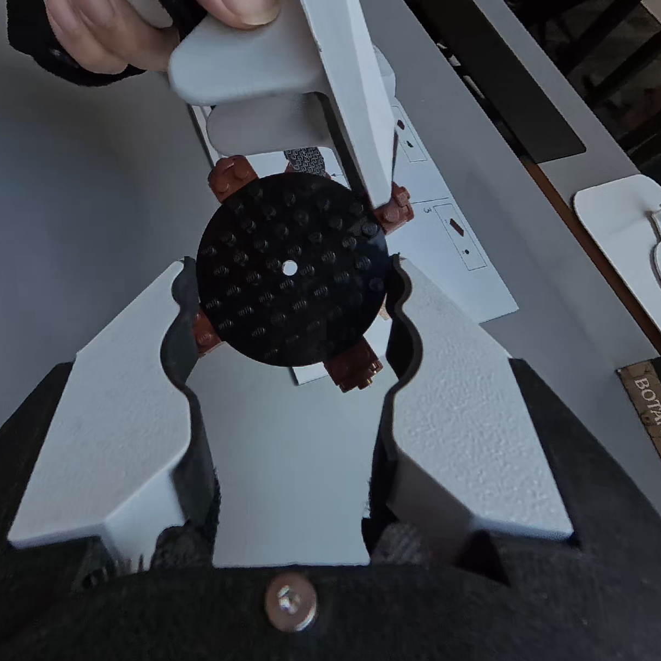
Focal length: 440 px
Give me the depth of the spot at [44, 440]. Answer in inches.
About 2.8 inches.
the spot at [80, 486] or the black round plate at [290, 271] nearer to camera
The spot at [80, 486].
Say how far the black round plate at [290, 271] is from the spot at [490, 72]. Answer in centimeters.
About 41.8 centimeters.
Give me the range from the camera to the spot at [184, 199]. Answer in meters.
About 0.235 meters.
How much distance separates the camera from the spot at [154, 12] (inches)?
About 5.6 inches.
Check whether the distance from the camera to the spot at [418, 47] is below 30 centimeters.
No.
